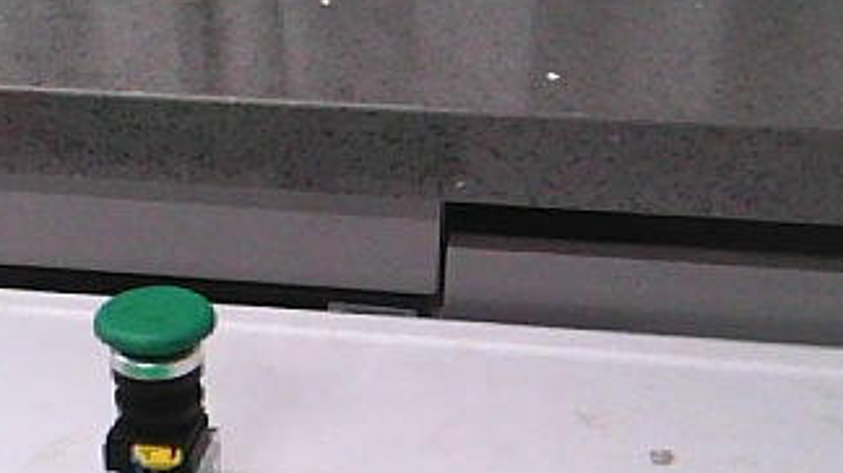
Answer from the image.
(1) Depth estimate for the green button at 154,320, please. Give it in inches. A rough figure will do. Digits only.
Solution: 16
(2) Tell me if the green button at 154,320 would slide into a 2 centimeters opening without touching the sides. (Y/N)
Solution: N
